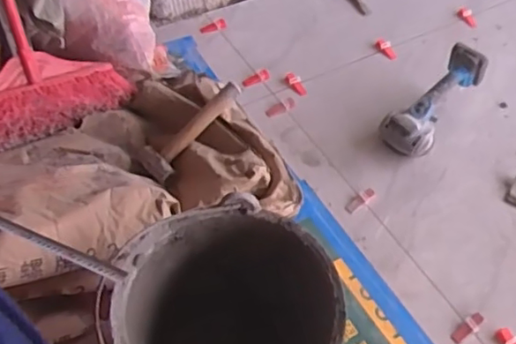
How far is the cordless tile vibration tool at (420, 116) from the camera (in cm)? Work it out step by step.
Edge pixels: (482, 53), (391, 149)
Actual size across the line of sight ≈ 29.5 cm
Apparent size = √((482 − 391)² + (149 − 53)²) = 132 px
Focal length ≈ 570 px
Distance from the camera = focal length × actual size ÷ apparent size = 570 × 29.5 ÷ 132 = 127.4 cm
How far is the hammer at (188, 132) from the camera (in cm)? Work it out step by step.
Edge pixels: (229, 81), (149, 175)
Actual size across the line of sight ≈ 24.6 cm
Apparent size = √((229 − 149)² + (175 − 81)²) = 123 px
Distance from the camera = focal length × actual size ÷ apparent size = 570 × 24.6 ÷ 123 = 114.0 cm
